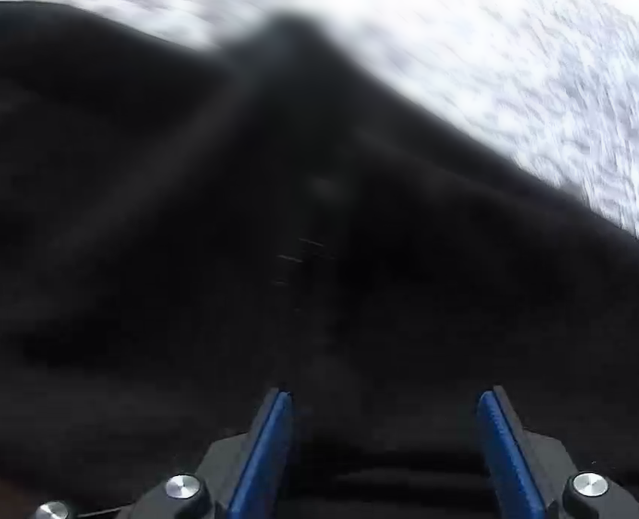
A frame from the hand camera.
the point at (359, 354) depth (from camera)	159 mm
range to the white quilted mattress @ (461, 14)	330 mm
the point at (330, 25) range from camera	269 mm
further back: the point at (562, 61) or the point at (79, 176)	the point at (562, 61)
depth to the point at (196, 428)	143 mm
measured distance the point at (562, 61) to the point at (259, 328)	349 mm
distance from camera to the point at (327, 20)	271 mm
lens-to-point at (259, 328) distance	158 mm
